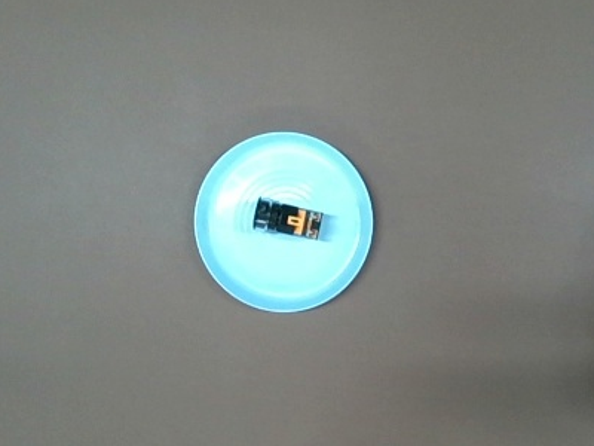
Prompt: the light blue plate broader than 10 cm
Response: yes

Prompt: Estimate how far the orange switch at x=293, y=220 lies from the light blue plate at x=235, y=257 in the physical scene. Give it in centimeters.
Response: 8.5 cm

